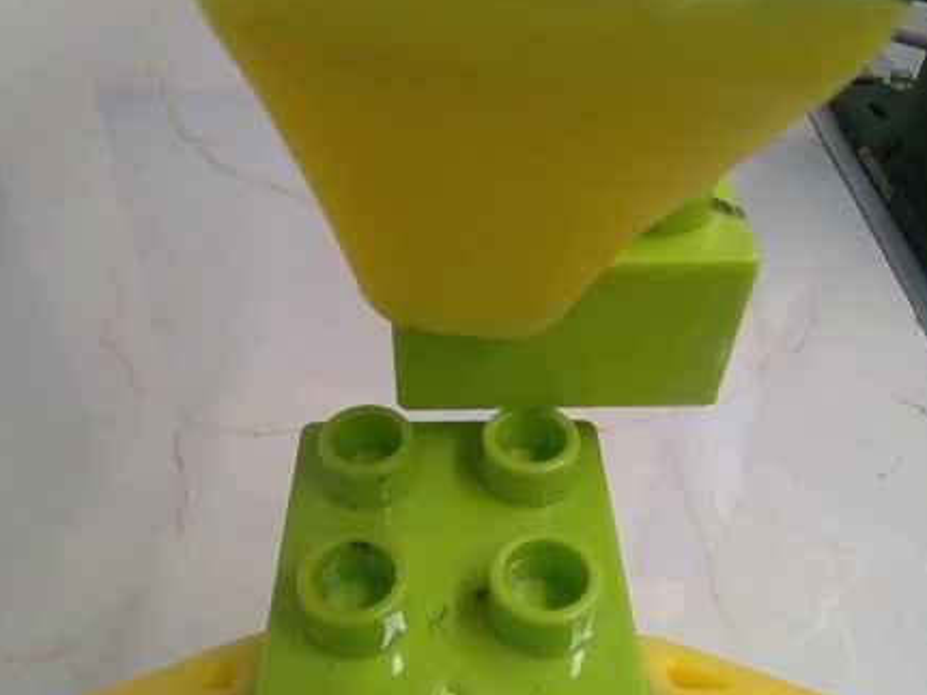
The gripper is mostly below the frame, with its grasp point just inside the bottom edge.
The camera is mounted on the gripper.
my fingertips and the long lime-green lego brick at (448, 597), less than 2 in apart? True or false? true
